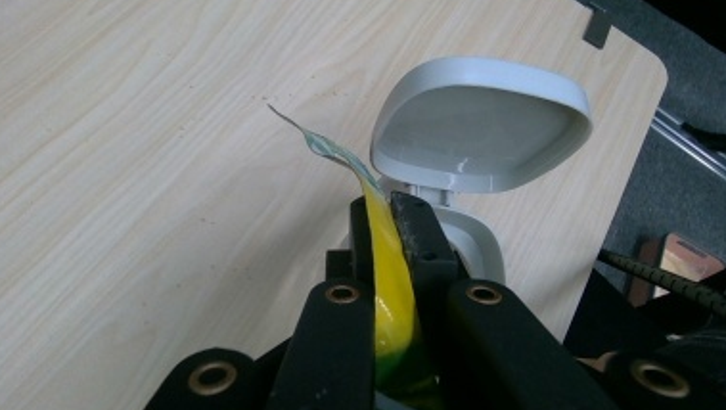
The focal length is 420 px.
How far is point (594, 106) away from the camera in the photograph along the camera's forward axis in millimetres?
373

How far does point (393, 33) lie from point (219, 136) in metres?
0.171

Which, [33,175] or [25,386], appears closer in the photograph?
[25,386]

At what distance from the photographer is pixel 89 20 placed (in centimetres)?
29.6

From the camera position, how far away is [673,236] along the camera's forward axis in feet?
3.340

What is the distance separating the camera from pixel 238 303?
0.262 meters

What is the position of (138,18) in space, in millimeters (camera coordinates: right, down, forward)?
(-169, -141, 305)

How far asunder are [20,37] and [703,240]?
4.665 feet

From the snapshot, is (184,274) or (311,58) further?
(311,58)

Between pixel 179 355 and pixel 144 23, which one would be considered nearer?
pixel 179 355

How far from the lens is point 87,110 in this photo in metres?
0.276

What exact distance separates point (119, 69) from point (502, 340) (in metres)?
0.322

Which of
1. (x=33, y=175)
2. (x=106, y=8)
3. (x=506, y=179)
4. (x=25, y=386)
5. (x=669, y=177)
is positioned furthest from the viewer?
(x=669, y=177)

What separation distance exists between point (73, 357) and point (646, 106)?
488 mm

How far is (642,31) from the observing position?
1288mm

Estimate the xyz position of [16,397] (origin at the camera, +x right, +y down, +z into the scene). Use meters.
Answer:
(-0.191, 0.106, 0.223)

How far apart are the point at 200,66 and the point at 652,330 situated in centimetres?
49.2

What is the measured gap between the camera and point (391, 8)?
0.358 m

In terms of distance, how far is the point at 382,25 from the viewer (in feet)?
1.148

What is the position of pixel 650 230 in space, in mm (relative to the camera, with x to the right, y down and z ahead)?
(738, 66, 1085)

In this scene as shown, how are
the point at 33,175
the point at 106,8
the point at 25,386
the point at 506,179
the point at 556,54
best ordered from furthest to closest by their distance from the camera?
the point at 556,54 → the point at 106,8 → the point at 33,175 → the point at 25,386 → the point at 506,179

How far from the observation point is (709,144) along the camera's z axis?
117.6 cm

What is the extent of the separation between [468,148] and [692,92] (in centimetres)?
146.0
